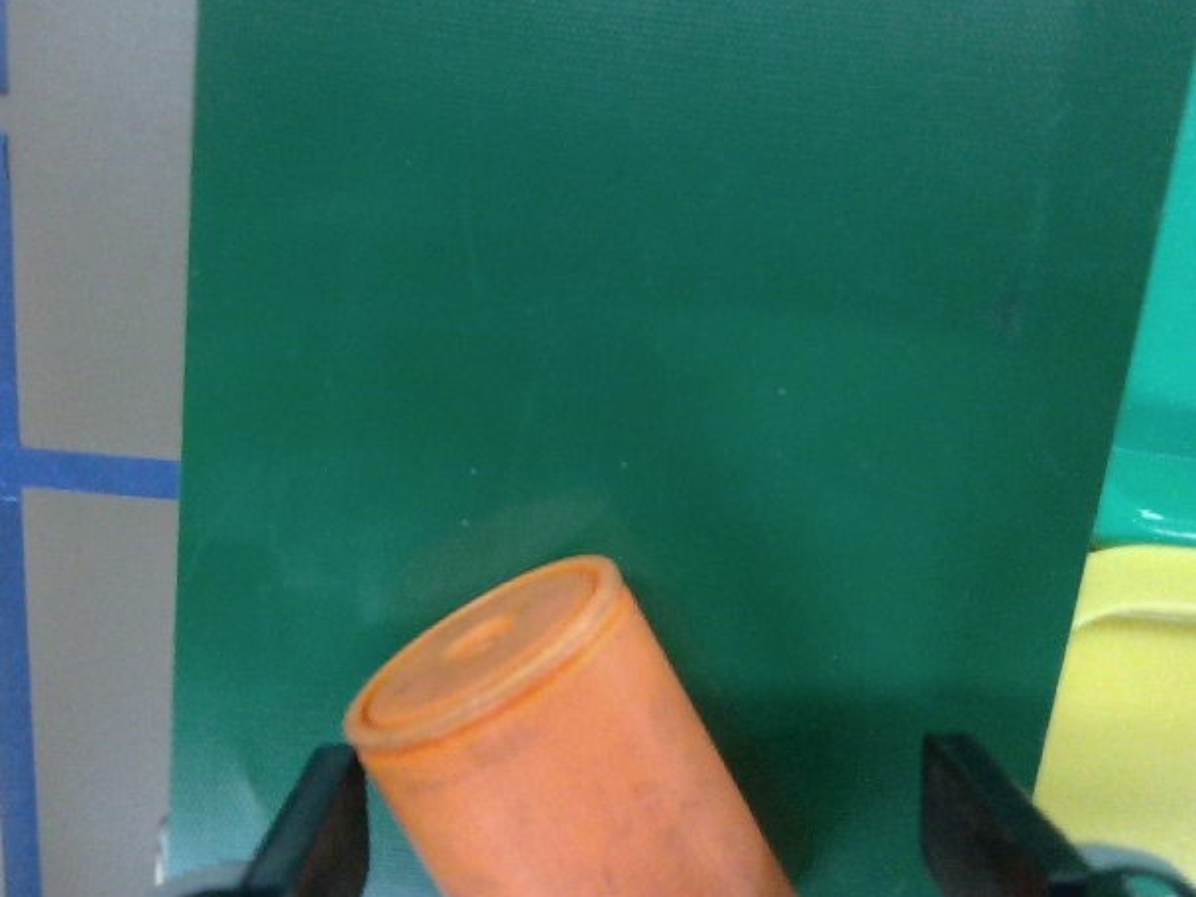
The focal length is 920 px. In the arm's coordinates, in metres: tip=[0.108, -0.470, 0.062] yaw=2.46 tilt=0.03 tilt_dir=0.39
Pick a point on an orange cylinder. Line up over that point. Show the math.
Orange cylinder: pixel (534, 744)
Going straight down, the gripper lands at: (637, 760)
Offset right in the image ≈ -0.016 m
Offset up in the image ≈ 0.022 m
Image right, in the arm's axes = (cos(yaw), sin(yaw)) = (cos(2.46), sin(2.46)) = (-0.777, 0.630)
Image up, in the arm's axes = (-sin(yaw), cos(yaw)) = (-0.630, -0.777)
Move = offset right * image right + offset up * image up = -0.016 * (-0.777, 0.630) + 0.022 * (-0.630, -0.777) = (-0.001, -0.027) m
Target = tip + move = (0.108, -0.470) + (-0.001, -0.027) = (0.107, -0.497) m
Distance to move = sqrt((-0.001)^2 + (-0.027)^2) = 0.027 m
Lined up already (within 0.02 m)? 0.027 >= 0.02, so no
